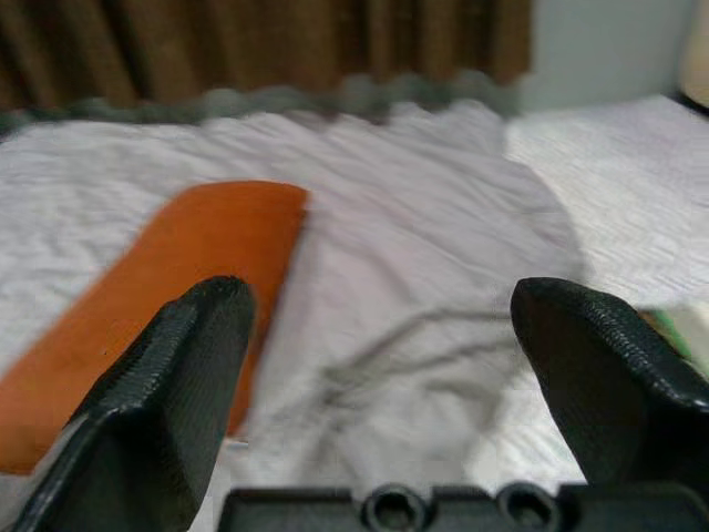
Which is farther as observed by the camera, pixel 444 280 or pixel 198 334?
pixel 444 280

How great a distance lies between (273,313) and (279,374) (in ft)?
0.217

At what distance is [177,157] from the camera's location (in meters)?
0.981

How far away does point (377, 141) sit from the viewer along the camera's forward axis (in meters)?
0.947

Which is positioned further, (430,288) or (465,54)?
(465,54)

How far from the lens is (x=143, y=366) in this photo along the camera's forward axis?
65mm

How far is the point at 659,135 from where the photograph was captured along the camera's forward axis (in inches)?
35.54

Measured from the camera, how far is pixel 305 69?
95.8 cm

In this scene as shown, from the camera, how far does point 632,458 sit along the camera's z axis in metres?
0.066

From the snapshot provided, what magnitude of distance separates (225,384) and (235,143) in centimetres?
102.0

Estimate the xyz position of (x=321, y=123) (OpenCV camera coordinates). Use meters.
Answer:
(-0.078, -0.337, 1.058)

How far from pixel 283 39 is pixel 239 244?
0.688 meters

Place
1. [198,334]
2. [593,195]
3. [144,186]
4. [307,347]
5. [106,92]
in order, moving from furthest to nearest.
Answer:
[106,92] > [144,186] > [593,195] > [307,347] > [198,334]

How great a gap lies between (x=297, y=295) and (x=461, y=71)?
0.745 m

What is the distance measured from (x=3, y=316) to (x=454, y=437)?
59.9cm

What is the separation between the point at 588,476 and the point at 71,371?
0.416 metres

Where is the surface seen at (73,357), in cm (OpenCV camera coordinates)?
(-24.8, 8.1, 39.3)

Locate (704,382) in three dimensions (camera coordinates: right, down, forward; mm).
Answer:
(48, 16, 62)

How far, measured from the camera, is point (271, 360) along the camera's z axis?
48.6 cm

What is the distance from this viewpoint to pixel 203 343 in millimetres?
73

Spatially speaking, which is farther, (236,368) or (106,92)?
(106,92)

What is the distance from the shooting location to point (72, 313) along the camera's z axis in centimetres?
44.8

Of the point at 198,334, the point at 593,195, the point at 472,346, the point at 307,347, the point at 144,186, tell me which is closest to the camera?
the point at 198,334
